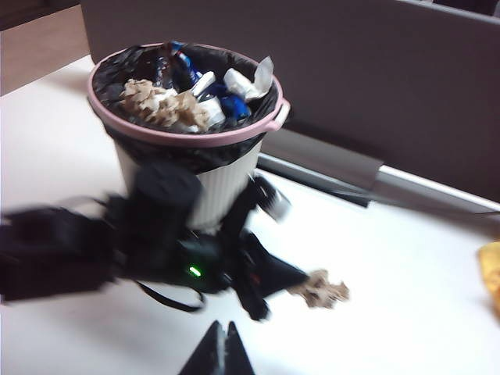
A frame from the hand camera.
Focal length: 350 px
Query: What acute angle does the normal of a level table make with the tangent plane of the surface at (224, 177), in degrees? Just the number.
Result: 8
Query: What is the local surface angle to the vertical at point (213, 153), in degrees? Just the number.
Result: 24
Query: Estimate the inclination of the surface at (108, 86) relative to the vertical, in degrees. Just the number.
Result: 79
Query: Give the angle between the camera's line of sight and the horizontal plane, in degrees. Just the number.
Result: 43
